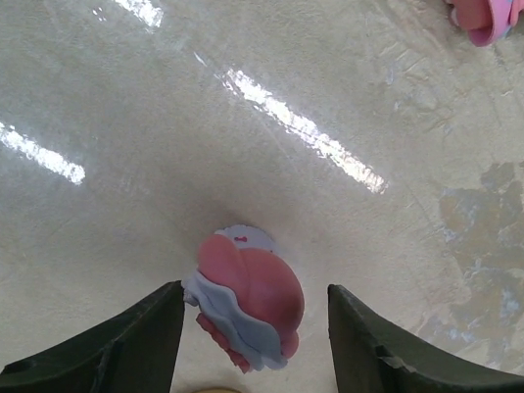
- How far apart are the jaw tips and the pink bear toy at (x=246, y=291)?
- About 0.8 in straight-line.
